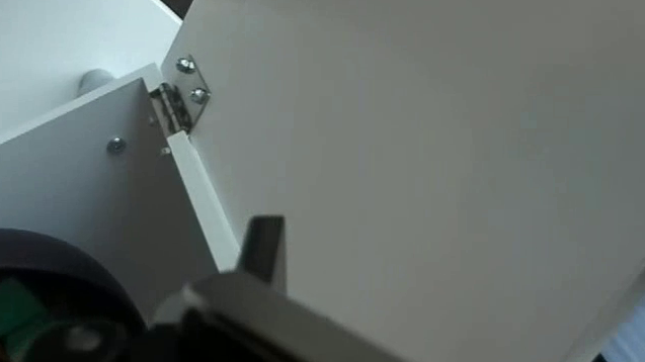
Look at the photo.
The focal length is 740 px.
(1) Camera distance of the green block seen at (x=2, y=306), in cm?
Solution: 43.8 cm.
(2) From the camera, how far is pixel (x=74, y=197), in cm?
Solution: 42.5 cm.
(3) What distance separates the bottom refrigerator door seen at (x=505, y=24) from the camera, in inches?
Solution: 7.9 in.
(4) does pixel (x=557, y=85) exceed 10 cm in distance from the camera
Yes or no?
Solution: Yes.
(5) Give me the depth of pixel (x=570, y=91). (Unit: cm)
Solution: 17.9 cm.
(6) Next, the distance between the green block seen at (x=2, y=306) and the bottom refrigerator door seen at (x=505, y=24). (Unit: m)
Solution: 0.353 m.
